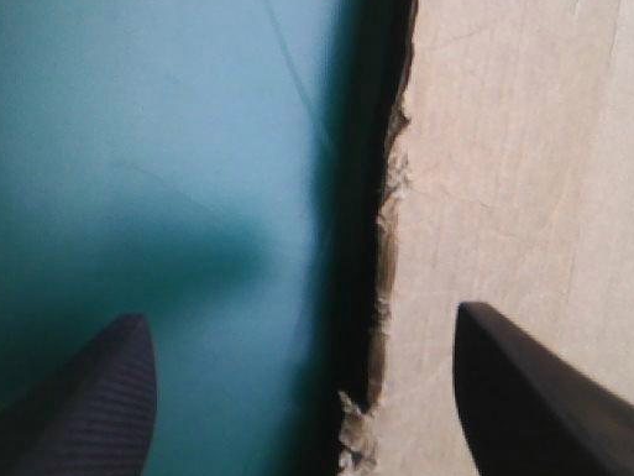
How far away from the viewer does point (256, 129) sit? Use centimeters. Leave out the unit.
14.4

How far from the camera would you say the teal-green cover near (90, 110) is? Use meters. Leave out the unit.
0.124

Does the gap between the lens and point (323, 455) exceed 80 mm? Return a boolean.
true

